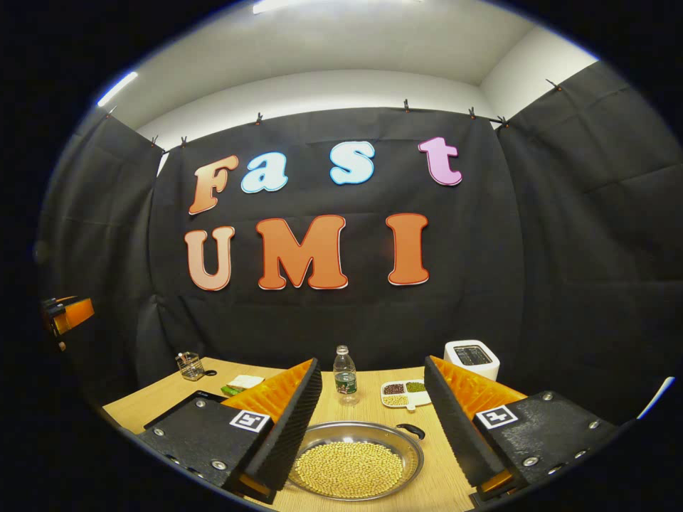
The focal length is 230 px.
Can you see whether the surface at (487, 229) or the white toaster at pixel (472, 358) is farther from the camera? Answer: The surface at (487, 229) lies farther out.
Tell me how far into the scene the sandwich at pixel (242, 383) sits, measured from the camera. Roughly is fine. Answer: Roughly 55cm from the viewpoint.
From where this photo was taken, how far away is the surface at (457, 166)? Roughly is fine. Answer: 85cm from the camera.
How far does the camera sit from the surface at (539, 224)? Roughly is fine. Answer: Looks like 70cm.
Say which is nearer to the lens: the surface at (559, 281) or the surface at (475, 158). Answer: The surface at (559, 281), it seems.
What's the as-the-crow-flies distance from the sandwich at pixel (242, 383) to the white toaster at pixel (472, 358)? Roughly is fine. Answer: That's roughly 65cm.
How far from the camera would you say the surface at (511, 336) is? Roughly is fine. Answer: The depth is 74cm.
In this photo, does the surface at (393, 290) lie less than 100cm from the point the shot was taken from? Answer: Yes.
